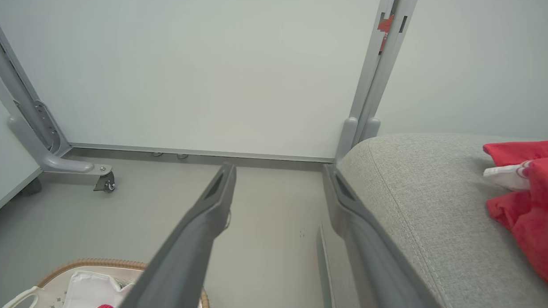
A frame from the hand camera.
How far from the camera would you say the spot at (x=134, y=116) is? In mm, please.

Maybe 659 millimeters.

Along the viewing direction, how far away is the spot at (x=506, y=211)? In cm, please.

Estimated at 20.3 centimeters.

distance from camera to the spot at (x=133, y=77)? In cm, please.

It's roughly 58.6 centimeters from the lens.

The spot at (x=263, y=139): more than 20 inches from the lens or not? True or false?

true

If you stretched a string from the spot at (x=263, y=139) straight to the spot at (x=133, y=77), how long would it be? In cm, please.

My estimate is 40.5 centimeters.

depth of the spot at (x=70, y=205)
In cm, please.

Close to 62.5 centimeters.

